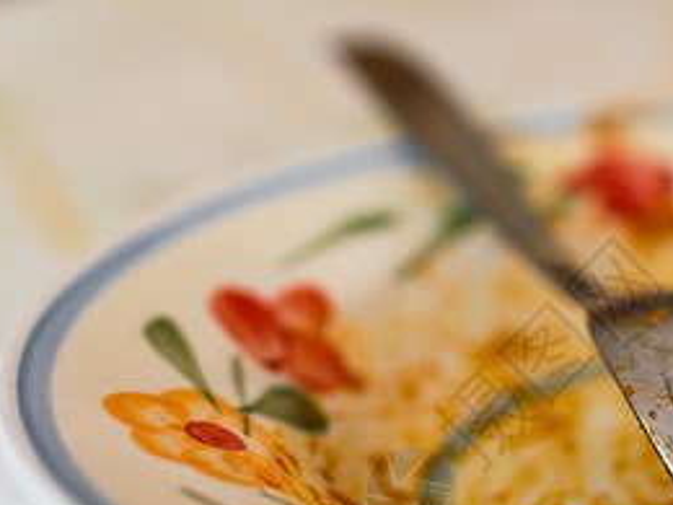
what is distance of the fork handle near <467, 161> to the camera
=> about 12.1 in
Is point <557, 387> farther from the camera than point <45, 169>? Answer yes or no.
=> no
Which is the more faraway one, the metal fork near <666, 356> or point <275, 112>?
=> point <275, 112>
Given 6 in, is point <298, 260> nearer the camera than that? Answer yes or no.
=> no
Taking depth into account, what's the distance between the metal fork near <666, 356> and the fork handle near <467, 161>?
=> about 3.2 in
